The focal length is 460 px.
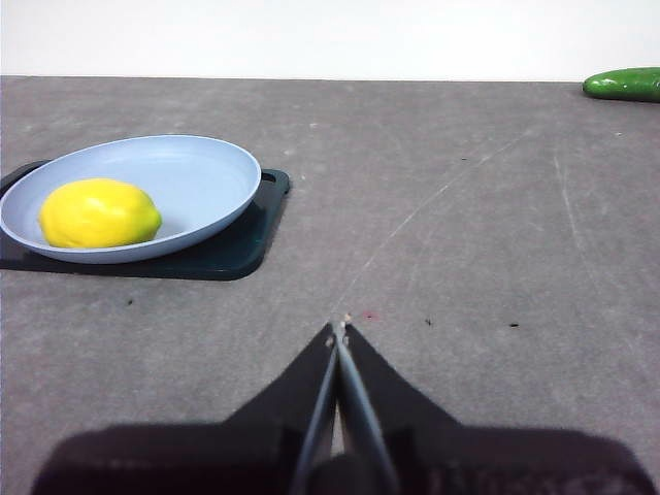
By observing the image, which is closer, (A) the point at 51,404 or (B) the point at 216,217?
(A) the point at 51,404

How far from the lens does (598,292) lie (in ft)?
1.03

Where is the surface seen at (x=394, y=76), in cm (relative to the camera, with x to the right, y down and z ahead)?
(8.7, -26.3, 72.4)

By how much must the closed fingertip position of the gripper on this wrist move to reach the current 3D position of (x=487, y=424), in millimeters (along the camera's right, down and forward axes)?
(74, 61, 113)

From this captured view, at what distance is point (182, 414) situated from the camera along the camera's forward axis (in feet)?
0.80

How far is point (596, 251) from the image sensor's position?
1.159ft

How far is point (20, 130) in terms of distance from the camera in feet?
1.86

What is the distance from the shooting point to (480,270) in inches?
13.24

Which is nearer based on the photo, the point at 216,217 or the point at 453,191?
the point at 216,217

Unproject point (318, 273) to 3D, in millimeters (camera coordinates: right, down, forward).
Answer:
(-15, 20, 336)

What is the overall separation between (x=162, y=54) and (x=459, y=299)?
0.64 metres

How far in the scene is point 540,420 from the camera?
23.7cm

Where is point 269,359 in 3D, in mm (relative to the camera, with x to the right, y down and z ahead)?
(-40, 67, 273)

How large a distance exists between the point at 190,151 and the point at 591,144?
1.398ft

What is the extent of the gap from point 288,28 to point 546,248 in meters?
0.52

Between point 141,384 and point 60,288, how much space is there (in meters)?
0.12

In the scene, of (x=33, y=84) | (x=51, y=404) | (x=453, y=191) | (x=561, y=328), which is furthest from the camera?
(x=33, y=84)

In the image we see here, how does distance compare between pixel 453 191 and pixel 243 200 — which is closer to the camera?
pixel 243 200

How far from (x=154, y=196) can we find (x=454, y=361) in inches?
11.32

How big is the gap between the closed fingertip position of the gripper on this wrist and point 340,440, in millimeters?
124

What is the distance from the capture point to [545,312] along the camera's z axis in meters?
0.30

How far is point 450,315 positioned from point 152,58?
2.162 ft

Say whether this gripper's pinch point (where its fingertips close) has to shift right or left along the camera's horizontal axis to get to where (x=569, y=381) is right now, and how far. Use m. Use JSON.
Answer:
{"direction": "right", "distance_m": 0.126}

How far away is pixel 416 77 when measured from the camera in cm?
72.2

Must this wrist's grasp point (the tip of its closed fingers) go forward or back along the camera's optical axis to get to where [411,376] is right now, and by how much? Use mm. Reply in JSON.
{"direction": "forward", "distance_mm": 138}

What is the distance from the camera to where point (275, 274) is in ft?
1.10

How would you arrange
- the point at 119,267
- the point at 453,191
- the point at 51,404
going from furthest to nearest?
the point at 453,191, the point at 119,267, the point at 51,404
